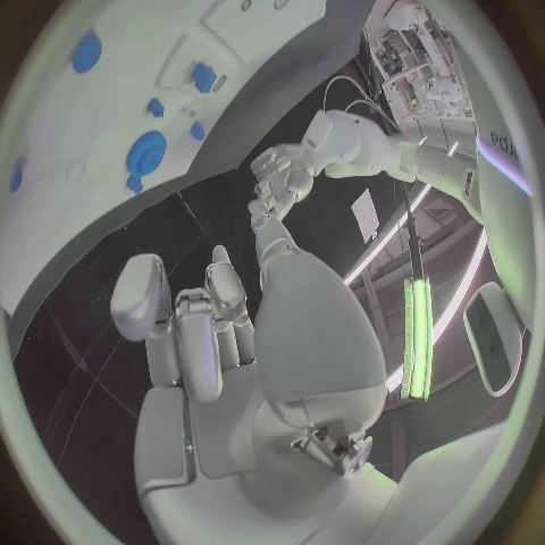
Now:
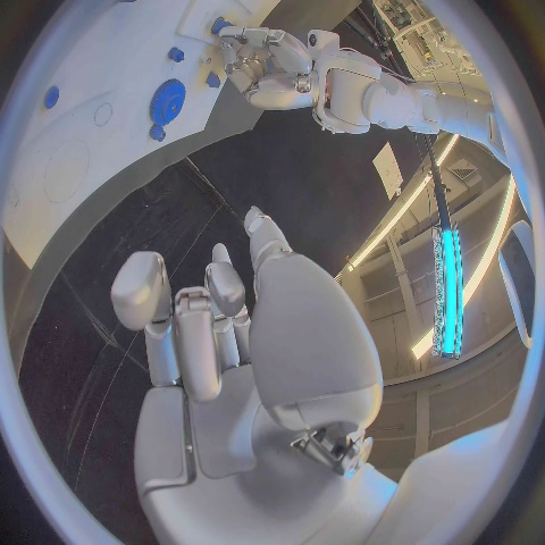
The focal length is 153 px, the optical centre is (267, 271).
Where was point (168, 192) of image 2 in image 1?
[149, 217]
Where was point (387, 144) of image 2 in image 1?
[366, 190]
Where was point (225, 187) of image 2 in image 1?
[205, 219]
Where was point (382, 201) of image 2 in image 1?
[358, 242]
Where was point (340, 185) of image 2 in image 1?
[318, 227]
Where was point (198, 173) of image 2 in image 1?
[180, 200]
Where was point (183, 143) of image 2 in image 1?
[163, 188]
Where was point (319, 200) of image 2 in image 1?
[297, 241]
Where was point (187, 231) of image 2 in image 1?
[165, 260]
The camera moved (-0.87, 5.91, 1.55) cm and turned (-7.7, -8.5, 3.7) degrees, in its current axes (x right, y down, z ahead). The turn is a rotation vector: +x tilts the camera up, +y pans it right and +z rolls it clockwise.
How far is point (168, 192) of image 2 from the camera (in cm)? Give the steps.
Same point in image 1: (149, 217)
Lens distortion: too large to triangulate
Depth ~ 67.3 cm
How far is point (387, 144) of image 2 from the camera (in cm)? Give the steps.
Same point in image 1: (366, 190)
Lens distortion: too large to triangulate
Depth ~ 78.4 cm
